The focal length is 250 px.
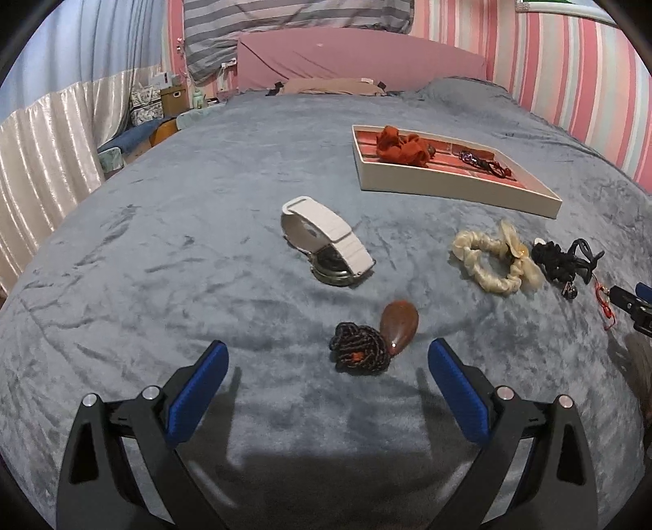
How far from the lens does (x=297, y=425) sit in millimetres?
107

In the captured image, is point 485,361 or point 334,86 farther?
point 334,86

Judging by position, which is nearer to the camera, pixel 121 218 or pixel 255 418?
pixel 255 418

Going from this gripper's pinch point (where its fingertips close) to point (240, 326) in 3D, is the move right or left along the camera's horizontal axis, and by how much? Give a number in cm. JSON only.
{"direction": "left", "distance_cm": 5.5}

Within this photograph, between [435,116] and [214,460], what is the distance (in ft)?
3.75

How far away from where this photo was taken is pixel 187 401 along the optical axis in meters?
0.07

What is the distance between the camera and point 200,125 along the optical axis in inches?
26.58

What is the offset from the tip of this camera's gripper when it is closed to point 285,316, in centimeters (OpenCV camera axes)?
(-2.7, -0.3, 2.7)

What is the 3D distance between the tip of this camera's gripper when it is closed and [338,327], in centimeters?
0.8

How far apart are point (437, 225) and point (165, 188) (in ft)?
1.20

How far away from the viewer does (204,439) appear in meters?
0.10

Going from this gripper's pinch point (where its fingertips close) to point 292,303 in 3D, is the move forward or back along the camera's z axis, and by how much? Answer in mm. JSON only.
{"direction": "forward", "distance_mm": 34}

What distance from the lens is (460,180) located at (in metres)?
0.26

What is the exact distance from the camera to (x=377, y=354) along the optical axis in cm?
12.6

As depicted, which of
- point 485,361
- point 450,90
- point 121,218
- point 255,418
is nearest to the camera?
point 255,418

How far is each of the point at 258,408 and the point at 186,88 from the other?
239.3cm

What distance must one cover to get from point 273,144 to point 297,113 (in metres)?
0.39

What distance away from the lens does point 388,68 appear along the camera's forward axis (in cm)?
138.7

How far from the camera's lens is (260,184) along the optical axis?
29.6 centimetres

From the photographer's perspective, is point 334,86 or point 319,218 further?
point 334,86

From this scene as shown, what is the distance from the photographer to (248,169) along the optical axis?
13.16 inches

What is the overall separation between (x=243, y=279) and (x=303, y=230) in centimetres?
6.3

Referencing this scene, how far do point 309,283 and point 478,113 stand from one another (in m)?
1.24

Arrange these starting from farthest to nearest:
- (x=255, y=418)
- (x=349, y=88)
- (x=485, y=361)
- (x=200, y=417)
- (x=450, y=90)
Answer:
(x=349, y=88) > (x=450, y=90) > (x=485, y=361) > (x=255, y=418) > (x=200, y=417)

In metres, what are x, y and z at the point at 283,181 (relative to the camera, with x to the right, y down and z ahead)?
(-0.055, -0.108, 0.300)

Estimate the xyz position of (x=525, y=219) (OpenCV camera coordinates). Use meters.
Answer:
(0.270, -0.065, 0.258)

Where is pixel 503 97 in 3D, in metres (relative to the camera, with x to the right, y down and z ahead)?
(1.203, -1.159, 1.087)
